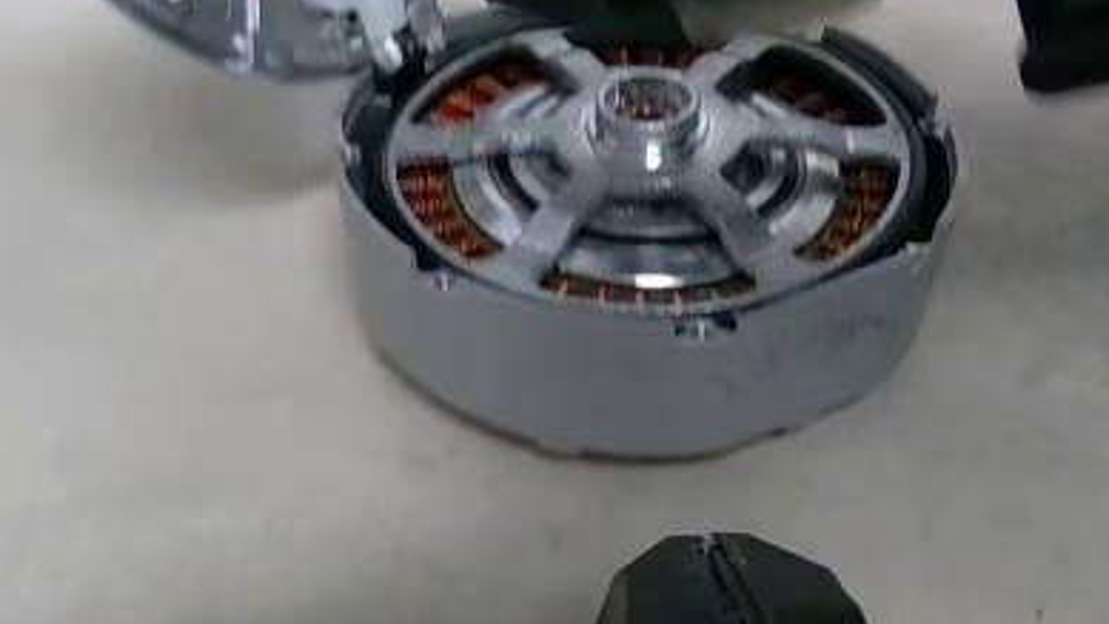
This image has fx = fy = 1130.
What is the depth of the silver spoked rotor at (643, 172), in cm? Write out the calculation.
Real size: about 8.0 cm
Edges: (383, 166), (919, 180)
Apparent size = sqrt((919 - 383)^2 + (180 - 166)^2) = 536 px
Depth = focal length * real size / apparent size = 1130 * 8.0 / 536 = 16.9 cm
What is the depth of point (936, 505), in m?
0.16
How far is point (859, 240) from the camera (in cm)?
16.1
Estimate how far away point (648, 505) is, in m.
0.16
